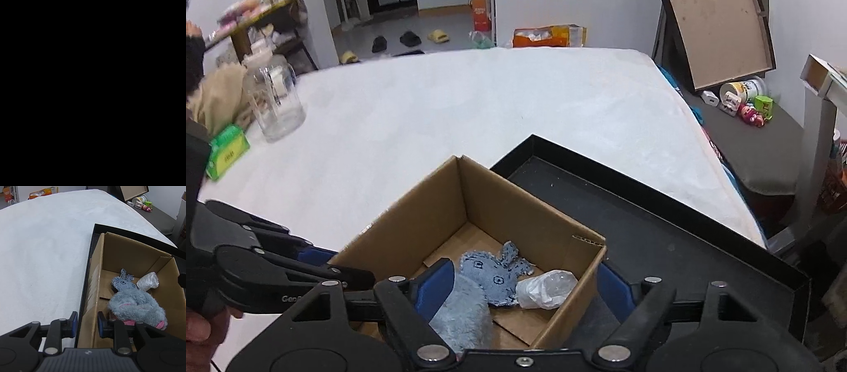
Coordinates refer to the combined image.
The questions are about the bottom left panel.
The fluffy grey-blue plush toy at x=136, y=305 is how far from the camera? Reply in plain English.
Depth: 0.169 m.

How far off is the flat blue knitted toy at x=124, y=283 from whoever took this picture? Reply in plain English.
Maybe 0.232 m.

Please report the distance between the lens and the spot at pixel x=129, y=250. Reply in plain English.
Close to 0.223 m.

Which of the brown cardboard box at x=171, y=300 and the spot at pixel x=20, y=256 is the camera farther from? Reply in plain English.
Looks like the spot at pixel x=20, y=256.

